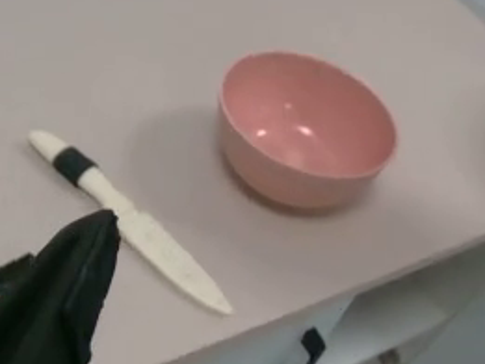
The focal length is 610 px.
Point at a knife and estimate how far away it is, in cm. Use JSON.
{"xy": [140, 229], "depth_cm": 40.1}
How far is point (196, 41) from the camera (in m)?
0.584
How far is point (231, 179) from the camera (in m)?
0.472
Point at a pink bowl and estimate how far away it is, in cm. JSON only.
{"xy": [305, 119], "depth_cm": 52.4}
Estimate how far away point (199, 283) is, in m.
0.391
